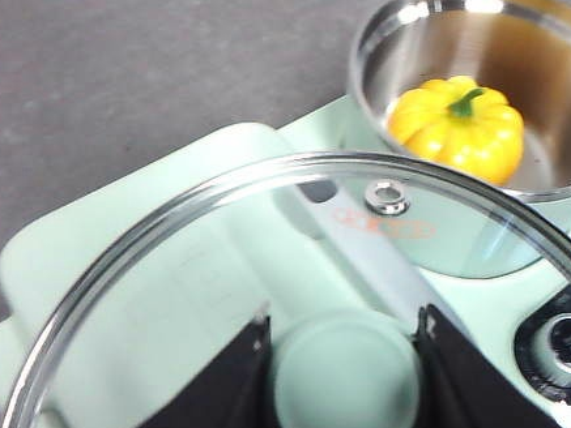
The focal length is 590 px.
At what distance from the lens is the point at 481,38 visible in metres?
0.360

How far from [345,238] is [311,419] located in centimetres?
17.8

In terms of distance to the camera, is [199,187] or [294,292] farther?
[294,292]

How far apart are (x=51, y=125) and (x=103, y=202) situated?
0.174 meters

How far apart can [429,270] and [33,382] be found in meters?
0.230

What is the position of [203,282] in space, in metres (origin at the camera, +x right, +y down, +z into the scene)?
(-0.040, 0.034, 0.301)

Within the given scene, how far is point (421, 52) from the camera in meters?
0.358

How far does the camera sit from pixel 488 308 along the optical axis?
0.321m

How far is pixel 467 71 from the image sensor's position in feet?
1.224

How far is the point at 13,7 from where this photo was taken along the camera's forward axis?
0.539 meters

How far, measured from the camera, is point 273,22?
0.529 meters

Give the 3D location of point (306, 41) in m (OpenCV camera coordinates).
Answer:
(0.018, -0.153, 0.517)

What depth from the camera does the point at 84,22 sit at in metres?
0.528

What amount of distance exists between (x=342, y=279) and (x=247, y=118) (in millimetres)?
213

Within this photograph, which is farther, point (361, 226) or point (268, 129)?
point (268, 129)

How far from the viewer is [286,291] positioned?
0.973 ft

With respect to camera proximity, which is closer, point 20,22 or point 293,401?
point 293,401
